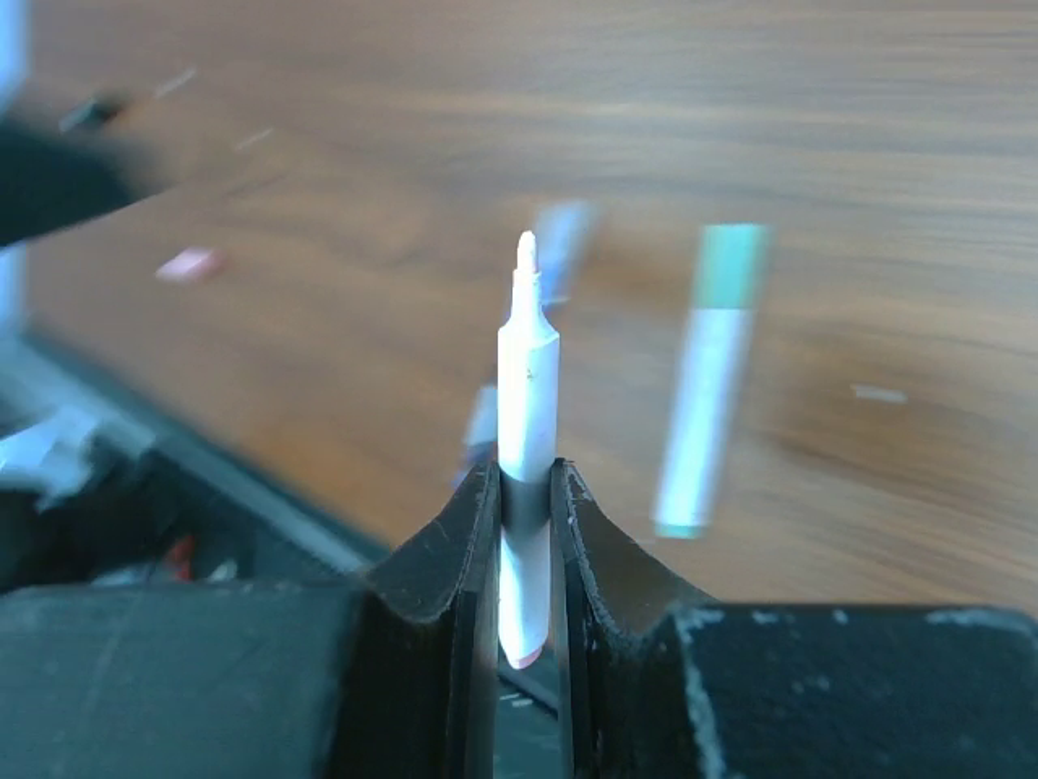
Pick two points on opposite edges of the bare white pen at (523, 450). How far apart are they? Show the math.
Physical size ≈ 1.2 cm
Edges: (498, 450), (555, 450)
Size in the image = 555 - 498 = 57 px
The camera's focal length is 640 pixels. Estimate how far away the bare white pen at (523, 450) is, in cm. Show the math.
Depth = focal length × physical size / size in the image = 640 × 1.2 / 57 = 13.5 cm
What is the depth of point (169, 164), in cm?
42.3
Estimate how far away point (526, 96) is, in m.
0.28
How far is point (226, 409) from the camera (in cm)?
42.4
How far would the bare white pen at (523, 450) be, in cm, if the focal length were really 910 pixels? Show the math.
Depth = focal length × physical size / size in the image = 910 × 1.2 / 57 = 19.2 cm
